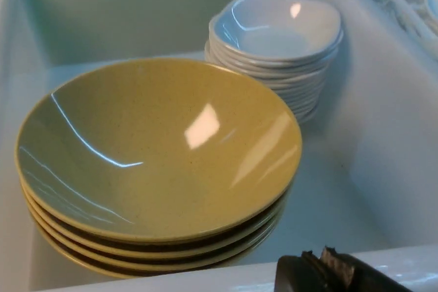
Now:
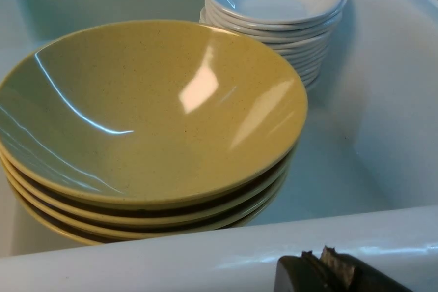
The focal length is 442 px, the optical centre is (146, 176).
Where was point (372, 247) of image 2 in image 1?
hidden
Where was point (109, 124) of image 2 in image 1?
[121, 156]
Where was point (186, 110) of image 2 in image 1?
[192, 144]
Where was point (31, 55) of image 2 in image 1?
[48, 95]
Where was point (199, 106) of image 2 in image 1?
[203, 141]
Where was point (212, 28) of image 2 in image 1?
[215, 67]
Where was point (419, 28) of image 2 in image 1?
[408, 69]
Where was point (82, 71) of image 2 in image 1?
[96, 107]
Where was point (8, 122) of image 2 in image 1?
[30, 159]
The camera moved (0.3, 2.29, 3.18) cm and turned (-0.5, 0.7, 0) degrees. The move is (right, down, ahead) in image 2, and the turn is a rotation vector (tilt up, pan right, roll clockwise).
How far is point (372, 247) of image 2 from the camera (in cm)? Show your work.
Same point in image 1: hidden, so can't triangulate
Estimated depth ~ 20.5 cm
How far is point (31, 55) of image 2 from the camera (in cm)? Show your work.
Same point in image 1: (48, 95)
Lens distortion: small
With the camera's turn undone = (48, 95) rotated by (0.5, -0.7, 0) degrees = (42, 91)
Parallax in y = 91 - 55 = 36 px
Pixels from centre = 91 - 176 = -85 px
Depth = (focal length * move down - pixels from centre * move ahead) / parallax = (442 * 2.29 - (-85) * 3.18) / 36 = (1012.18 - (-270.3)) / 36 = 1282.48 / 36 = 35.6 cm
